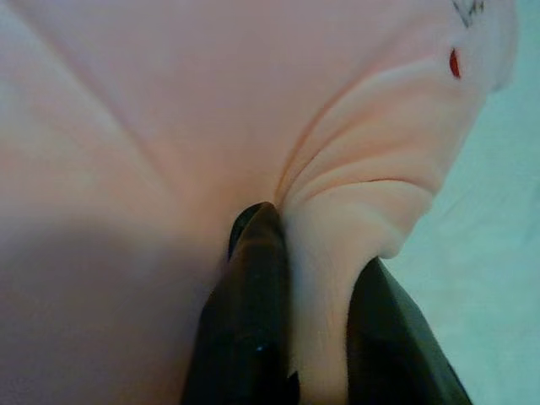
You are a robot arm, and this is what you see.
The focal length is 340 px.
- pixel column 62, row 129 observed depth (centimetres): 8.2
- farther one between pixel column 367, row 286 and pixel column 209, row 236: pixel column 209, row 236
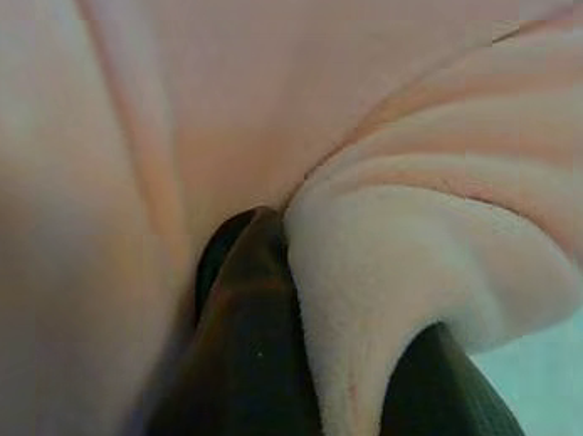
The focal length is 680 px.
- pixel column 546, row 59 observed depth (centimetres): 10.1
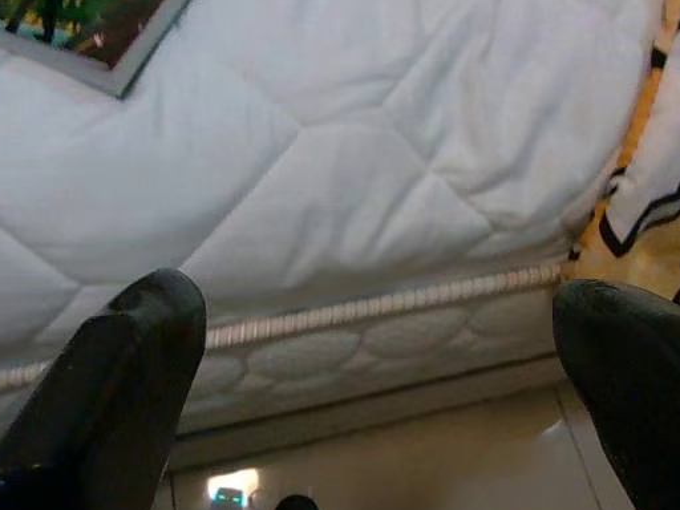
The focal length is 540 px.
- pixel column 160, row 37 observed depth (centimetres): 22.8
